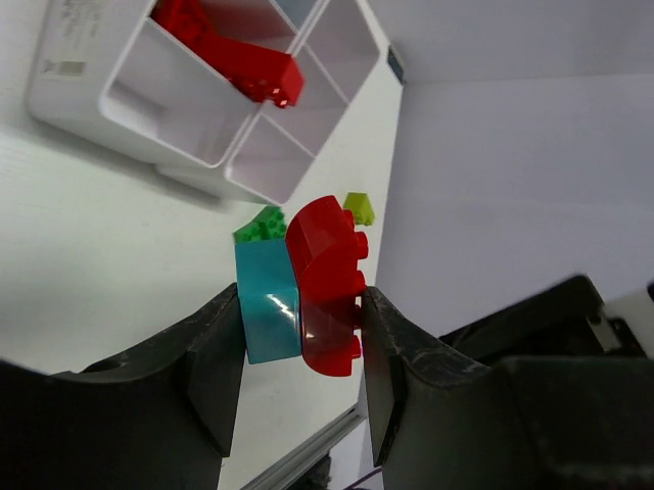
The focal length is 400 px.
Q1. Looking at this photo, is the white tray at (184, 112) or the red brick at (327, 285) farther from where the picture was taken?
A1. The white tray.

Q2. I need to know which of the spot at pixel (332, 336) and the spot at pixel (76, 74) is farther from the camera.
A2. The spot at pixel (76, 74).

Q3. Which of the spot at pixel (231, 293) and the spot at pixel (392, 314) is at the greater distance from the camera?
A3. The spot at pixel (231, 293).

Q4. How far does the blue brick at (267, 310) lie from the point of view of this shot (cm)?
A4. 13.0 centimeters.

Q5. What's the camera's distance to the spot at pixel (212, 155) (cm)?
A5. 28.2 centimeters.

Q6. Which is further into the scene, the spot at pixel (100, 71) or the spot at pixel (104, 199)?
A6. The spot at pixel (104, 199).

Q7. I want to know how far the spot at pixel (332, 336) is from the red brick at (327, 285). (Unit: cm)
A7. 2.2 centimeters.

